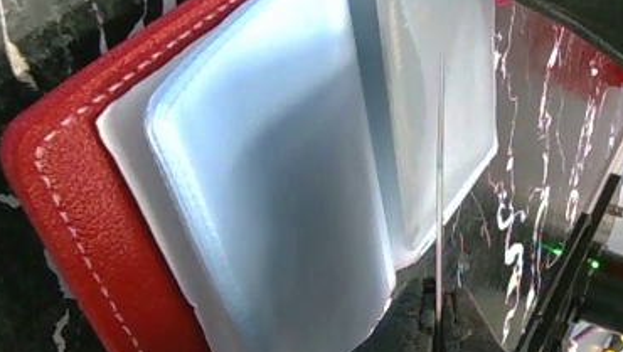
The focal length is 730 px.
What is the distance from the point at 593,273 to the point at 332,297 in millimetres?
433

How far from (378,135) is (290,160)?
0.034 m

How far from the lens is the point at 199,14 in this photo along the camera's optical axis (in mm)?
116

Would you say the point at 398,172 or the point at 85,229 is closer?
the point at 85,229

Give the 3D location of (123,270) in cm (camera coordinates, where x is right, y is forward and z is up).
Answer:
(-2.7, 11.5, -1.4)

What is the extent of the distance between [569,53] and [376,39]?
23.2 centimetres

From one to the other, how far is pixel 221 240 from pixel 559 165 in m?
0.324

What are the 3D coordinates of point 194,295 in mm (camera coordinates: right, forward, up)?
(-19, 126, -20)

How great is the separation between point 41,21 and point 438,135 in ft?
0.353

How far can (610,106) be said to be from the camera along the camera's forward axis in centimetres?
48.9

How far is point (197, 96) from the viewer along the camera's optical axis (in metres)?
0.112

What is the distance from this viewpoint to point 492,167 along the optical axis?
29.5cm

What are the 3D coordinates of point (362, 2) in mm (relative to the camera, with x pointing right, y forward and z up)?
(11, 150, 35)

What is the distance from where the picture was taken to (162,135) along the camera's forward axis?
0.349ft

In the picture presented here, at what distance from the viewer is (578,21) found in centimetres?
18.6

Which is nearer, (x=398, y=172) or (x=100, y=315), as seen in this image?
(x=100, y=315)

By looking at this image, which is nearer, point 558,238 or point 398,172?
point 398,172

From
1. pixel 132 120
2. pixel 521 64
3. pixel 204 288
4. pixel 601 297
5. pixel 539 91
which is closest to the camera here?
pixel 132 120

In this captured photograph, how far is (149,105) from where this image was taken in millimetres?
105

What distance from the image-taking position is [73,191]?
10.3cm

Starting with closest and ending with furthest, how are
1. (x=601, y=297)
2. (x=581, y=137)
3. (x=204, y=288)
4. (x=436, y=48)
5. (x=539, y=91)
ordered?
(x=204, y=288), (x=436, y=48), (x=539, y=91), (x=581, y=137), (x=601, y=297)

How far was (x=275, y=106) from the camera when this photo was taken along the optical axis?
0.439 ft

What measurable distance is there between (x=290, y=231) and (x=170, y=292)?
0.029m
